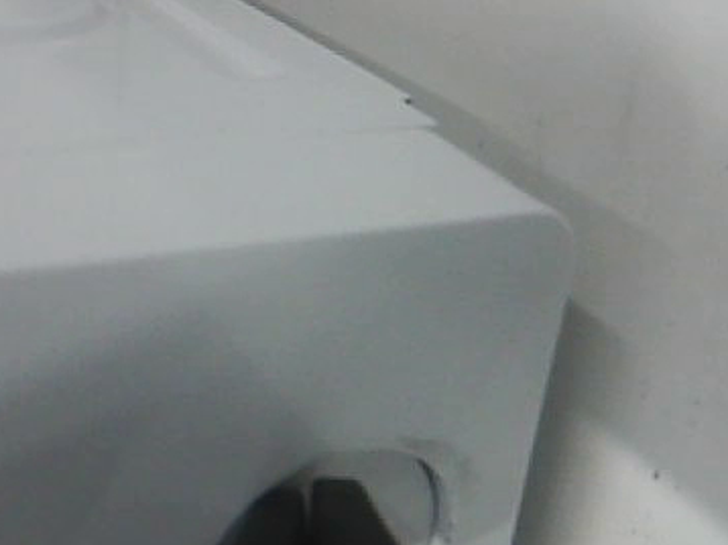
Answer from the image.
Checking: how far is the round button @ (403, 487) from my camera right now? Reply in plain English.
12.6 cm from the camera.
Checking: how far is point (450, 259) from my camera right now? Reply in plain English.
11.7 cm from the camera.
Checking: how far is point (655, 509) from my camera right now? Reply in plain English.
13.5 cm from the camera.
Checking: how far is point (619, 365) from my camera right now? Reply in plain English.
14.0 cm from the camera.
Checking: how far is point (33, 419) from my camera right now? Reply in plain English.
9.6 cm from the camera.
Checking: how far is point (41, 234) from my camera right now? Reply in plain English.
9.7 cm from the camera.
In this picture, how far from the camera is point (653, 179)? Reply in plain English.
Roughly 13.4 cm from the viewpoint.
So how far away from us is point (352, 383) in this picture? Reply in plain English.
It's roughly 11.6 cm from the lens.
